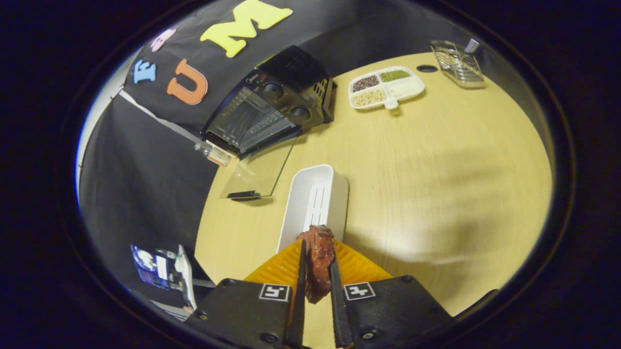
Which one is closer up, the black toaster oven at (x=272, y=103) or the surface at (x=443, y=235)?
surface at (x=443, y=235)

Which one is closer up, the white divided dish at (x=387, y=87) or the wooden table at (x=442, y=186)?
wooden table

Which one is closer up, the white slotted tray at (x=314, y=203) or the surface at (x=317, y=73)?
white slotted tray at (x=314, y=203)

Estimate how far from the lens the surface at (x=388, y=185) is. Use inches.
7

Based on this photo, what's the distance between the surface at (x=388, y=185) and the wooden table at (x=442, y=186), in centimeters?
7

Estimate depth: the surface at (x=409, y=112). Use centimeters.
21

